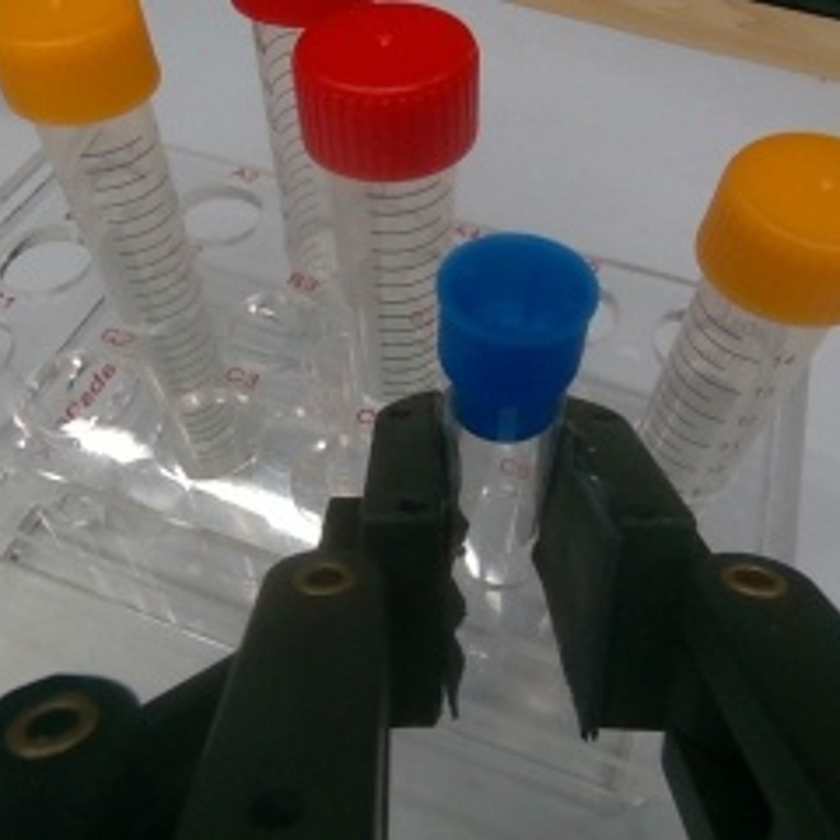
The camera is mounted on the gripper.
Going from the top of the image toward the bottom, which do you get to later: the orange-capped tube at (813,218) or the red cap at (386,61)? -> the orange-capped tube
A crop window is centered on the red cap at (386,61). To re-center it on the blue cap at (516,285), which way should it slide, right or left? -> right
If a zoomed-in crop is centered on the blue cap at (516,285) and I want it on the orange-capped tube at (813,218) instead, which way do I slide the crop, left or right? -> right
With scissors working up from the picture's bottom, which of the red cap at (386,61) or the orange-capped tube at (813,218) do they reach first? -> the orange-capped tube
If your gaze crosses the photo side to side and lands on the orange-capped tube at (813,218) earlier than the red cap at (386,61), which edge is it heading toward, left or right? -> left
